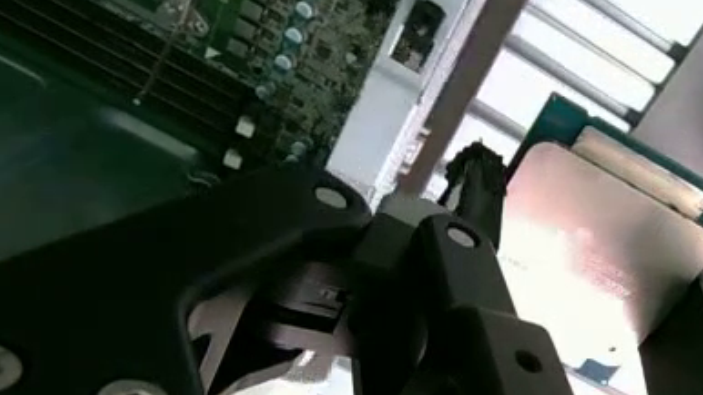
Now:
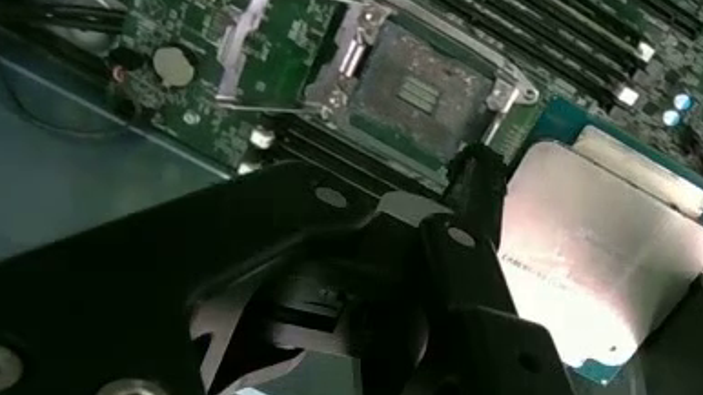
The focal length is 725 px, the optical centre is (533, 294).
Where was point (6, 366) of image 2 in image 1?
on the gripper
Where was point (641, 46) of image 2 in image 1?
out of view
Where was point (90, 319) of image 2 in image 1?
on the gripper
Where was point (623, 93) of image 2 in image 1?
out of view
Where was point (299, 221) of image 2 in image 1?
on the gripper
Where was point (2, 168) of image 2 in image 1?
out of view
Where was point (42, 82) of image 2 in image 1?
out of view
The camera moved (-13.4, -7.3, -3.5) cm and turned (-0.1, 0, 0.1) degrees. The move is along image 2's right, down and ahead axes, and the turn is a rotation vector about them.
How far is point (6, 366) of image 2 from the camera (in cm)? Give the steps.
Same point in image 1: it moves with the camera, so can't triangulate
Depth: about 6.2 cm
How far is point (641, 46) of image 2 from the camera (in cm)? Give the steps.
Same point in image 1: out of view, so can't triangulate
Depth: about 32.6 cm
